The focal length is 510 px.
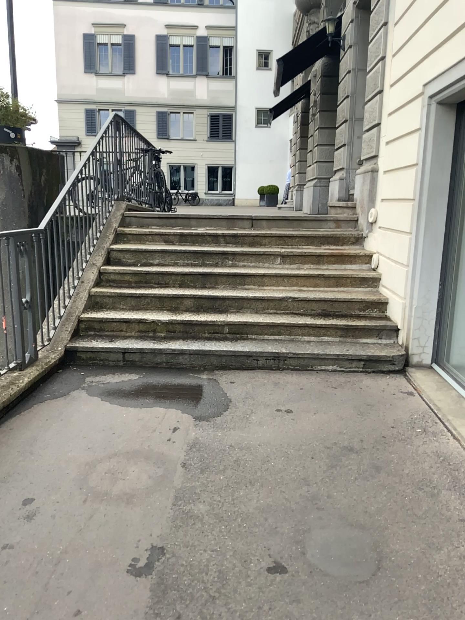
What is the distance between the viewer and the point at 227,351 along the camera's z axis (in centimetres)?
425

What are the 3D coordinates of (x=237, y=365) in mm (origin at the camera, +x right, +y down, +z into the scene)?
(48, 517, 4250)

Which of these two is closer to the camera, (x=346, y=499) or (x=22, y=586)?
(x=22, y=586)

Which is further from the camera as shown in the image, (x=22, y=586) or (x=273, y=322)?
(x=273, y=322)

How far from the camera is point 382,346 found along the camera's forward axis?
4270mm

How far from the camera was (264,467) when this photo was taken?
2.69 meters

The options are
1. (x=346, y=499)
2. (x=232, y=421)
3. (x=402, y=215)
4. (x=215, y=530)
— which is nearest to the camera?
(x=215, y=530)

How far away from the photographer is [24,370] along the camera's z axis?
3.66 m

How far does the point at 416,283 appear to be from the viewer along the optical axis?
13.9ft

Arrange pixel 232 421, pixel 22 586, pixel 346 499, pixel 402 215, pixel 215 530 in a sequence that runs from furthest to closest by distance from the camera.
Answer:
1. pixel 402 215
2. pixel 232 421
3. pixel 346 499
4. pixel 215 530
5. pixel 22 586

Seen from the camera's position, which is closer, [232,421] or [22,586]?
[22,586]

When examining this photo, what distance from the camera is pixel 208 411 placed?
3.33m

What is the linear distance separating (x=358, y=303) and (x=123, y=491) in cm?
313

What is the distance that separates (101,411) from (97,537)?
1283 mm

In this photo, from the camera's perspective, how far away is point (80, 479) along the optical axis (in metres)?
2.55

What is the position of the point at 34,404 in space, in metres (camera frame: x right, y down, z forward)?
(-1.32, 0.67, 3.42)

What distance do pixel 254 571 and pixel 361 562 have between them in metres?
0.42

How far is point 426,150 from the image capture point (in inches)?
158

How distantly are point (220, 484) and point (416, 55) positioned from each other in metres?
3.70

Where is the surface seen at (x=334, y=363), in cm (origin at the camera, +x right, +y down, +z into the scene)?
(86, 50, 430)

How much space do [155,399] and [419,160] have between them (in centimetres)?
278

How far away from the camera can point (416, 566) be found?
6.48 ft

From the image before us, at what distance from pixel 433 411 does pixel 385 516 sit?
1.31 m
